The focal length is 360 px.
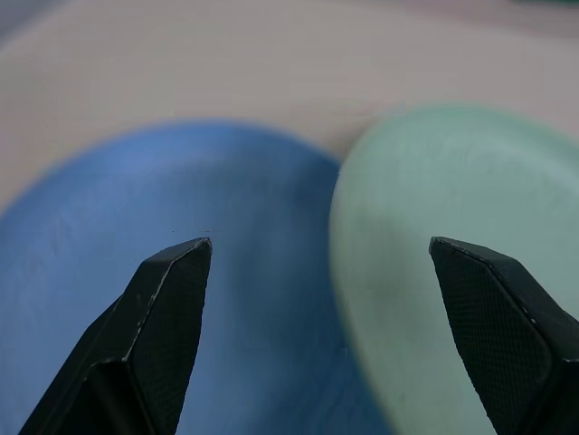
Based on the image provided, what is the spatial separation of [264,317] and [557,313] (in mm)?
112

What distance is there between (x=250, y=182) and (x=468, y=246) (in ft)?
0.423

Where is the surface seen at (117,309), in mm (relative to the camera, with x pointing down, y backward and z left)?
(17, -65, 32)

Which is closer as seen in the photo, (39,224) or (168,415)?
(168,415)

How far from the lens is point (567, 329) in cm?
6.1

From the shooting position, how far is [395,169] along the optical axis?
0.565ft

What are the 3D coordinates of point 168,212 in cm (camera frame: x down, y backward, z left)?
(-0.3, -18.4, 6.2)

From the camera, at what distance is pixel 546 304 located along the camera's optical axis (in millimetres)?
65

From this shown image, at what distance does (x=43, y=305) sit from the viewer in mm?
150

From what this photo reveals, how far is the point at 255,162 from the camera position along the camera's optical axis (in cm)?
20.1

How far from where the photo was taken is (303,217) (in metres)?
0.185

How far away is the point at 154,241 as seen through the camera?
0.574 ft

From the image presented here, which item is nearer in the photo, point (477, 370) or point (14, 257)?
point (477, 370)

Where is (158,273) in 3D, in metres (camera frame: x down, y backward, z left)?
(0.011, -0.073, 0.027)

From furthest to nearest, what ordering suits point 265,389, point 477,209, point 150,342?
point 477,209 → point 265,389 → point 150,342

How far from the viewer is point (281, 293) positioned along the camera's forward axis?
162 millimetres

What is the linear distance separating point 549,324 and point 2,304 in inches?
7.21

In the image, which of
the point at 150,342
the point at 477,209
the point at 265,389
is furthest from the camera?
the point at 477,209

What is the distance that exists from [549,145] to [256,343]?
0.198 meters

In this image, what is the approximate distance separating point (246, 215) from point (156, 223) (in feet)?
0.149

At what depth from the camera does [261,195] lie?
7.57 inches

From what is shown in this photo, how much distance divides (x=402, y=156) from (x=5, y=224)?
7.53 inches

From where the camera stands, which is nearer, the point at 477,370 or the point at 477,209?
the point at 477,370
